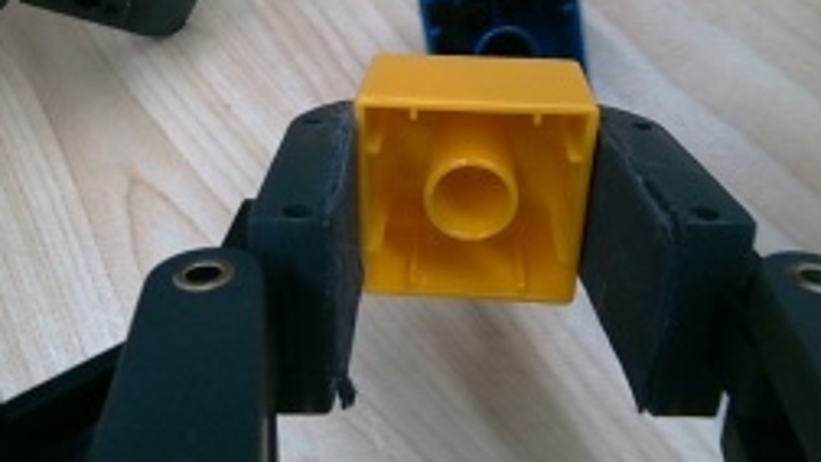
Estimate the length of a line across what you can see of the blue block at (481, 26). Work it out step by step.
Real size ≈ 3.1 cm
Edges: (426, 32), (581, 17)
Size in pixels = √((581 - 426)² + (32 - 17)²) = 156 px
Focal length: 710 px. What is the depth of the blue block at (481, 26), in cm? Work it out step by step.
Depth = focal length · real size / size in pixels = 710 · 3.1 / 156 = 14.1 cm
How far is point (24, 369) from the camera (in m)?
0.143
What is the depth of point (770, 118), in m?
0.149
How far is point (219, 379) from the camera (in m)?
0.059
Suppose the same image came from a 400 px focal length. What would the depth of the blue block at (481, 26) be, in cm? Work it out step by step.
Depth = focal length · real size / size in pixels = 400 · 3.1 / 156 = 7.9 cm
